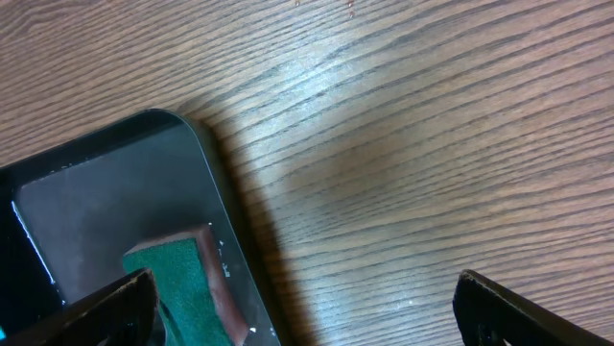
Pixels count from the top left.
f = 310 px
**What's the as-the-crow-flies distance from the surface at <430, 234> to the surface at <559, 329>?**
I'd say 6.2 inches.

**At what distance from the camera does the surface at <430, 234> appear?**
8.3 inches, roughly.

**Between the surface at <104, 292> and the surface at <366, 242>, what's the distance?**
It's about 6.7 inches.

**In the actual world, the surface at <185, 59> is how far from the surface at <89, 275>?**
Straight line: 7.2 inches.

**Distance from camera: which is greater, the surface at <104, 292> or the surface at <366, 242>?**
The surface at <366, 242> is further.

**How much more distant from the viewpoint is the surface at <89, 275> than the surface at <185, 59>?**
It's 1.5 inches deeper.

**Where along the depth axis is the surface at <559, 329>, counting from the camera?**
Close to 2.4 inches.

